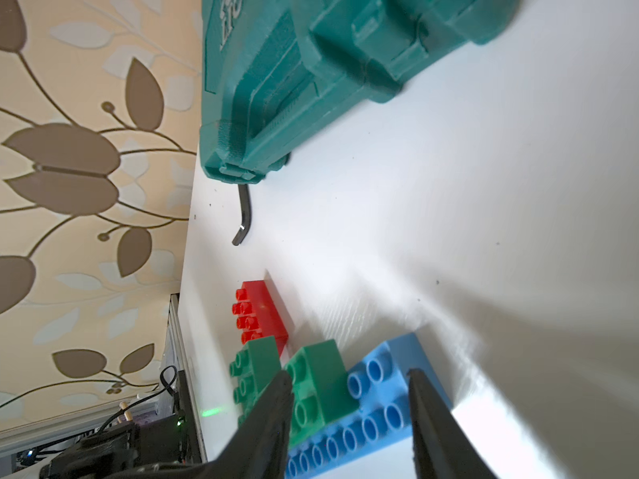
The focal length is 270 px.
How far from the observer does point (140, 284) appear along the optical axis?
2.104 feet

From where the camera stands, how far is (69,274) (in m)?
0.57

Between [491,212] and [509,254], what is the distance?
1.5 centimetres

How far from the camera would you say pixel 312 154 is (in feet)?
0.58

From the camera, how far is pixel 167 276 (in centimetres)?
66.3

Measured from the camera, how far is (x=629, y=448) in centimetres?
6.2

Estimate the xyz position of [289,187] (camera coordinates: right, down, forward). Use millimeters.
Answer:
(-21, -37, 201)

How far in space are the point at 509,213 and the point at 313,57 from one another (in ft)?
0.28

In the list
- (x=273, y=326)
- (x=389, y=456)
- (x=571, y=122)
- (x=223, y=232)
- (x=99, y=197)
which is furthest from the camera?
(x=99, y=197)

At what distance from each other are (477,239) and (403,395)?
2.30 inches

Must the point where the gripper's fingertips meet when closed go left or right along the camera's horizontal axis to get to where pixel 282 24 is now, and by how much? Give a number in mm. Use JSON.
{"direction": "left", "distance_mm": 26}

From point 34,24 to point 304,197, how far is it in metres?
0.53

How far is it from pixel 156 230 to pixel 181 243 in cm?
5.6

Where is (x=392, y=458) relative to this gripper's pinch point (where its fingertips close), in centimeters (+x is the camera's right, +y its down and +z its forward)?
(2.5, 4.5, 2.7)

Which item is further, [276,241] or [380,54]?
[276,241]

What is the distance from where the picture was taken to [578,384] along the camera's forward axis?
0.07 m

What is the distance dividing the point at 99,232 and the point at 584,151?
2.294 feet

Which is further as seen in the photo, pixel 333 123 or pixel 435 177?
pixel 333 123

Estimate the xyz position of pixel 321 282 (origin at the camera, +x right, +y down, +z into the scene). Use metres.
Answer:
(0.002, 0.025, 0.166)

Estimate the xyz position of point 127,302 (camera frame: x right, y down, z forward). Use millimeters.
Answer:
(-426, 132, 646)

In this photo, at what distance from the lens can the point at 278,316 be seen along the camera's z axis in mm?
210

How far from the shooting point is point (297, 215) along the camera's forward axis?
0.19 m

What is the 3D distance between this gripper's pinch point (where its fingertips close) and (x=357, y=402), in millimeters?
23

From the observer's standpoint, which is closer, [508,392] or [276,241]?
[508,392]

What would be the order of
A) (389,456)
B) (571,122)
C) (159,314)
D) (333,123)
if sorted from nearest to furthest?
(571,122), (389,456), (333,123), (159,314)

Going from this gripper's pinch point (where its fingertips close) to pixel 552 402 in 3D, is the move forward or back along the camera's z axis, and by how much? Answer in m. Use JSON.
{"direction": "back", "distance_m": 0.020}

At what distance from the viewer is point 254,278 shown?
0.25 metres
